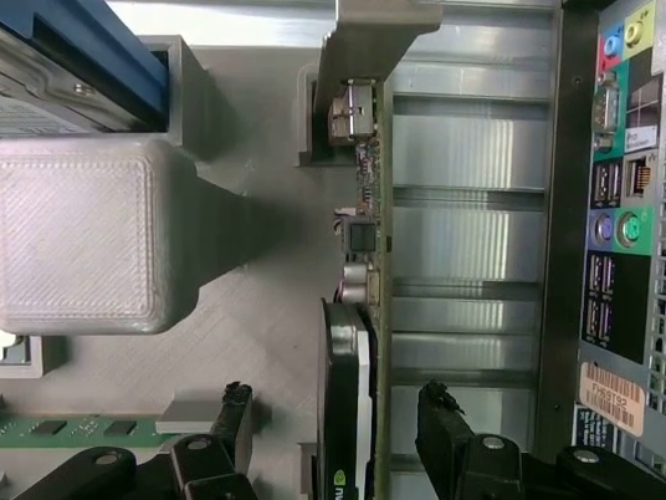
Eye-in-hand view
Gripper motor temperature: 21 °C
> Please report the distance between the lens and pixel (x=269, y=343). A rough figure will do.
Approximately 21 centimetres
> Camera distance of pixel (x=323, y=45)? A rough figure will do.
Approximately 10 centimetres
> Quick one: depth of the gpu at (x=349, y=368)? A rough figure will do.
Approximately 13 centimetres
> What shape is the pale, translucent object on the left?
It is roughly a square with rounded corners.
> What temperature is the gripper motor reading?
The gripper motor is reading 21 °C.
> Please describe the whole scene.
Two black gripper fingers reach in from the bottom, on either side of a circuit card with a black cover and a metal bracket. On the left are a pale rounded block, a blue and black item in a grey holder and a green circuit board. On the right is a metal computer case with a panel of coloured ports and a barcode sticker.
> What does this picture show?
A robot gripper is held over a graphics card standing on edge on a grey surface, beside the metal casing of a computer.
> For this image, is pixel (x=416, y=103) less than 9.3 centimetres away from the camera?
Nope
